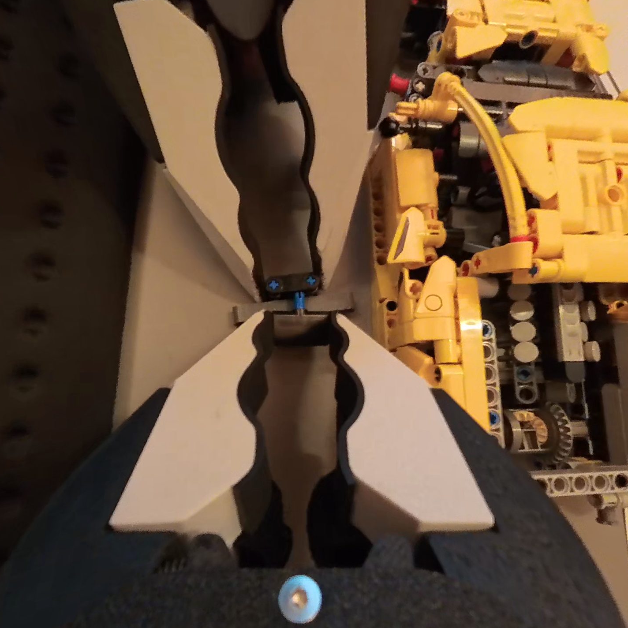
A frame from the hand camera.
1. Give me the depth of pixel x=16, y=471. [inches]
4.7 in
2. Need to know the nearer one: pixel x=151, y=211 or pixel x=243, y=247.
Pixel x=243, y=247
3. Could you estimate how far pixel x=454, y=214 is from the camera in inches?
6.6 in
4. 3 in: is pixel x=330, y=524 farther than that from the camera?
Yes
